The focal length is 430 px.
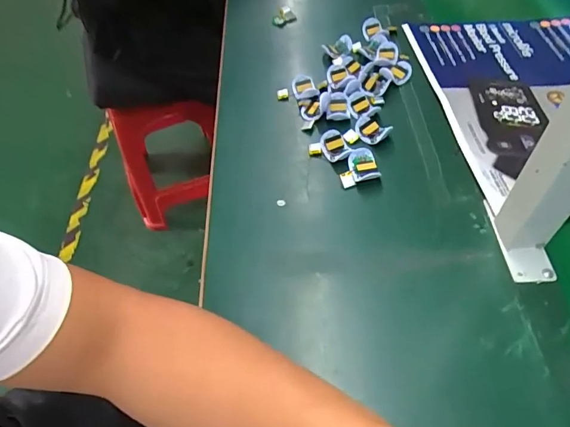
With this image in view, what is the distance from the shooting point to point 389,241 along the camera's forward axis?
0.445 metres

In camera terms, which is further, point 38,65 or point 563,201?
point 38,65

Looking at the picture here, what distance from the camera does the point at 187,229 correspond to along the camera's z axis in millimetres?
1384

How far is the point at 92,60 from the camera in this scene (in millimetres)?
997

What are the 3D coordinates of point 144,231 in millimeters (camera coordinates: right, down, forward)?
(-466, 60, 1436)

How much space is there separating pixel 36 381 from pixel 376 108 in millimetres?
457

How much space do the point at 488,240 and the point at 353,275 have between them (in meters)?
0.140

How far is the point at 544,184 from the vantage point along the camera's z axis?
0.345 meters

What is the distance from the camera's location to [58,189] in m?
1.549

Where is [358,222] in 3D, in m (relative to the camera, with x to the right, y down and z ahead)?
(0.079, 0.010, 0.462)

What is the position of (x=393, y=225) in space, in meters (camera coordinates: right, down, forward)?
(0.114, 0.012, 0.457)

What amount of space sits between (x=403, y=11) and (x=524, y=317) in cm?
51.1

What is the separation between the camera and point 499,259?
0.421 metres

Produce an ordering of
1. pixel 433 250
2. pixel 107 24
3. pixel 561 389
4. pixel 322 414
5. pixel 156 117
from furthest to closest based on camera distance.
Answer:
pixel 156 117 > pixel 107 24 > pixel 433 250 > pixel 561 389 > pixel 322 414

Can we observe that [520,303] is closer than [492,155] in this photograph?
Yes

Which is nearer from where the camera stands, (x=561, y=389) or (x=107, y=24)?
(x=561, y=389)

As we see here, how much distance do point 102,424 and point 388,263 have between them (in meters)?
0.370

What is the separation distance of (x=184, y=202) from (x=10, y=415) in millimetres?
911

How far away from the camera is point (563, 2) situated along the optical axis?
104.9 cm

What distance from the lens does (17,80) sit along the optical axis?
133.3 cm

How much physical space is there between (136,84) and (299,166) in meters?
0.705

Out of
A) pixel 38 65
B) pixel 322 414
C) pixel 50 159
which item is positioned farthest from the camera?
pixel 50 159

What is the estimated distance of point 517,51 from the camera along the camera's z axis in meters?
0.618
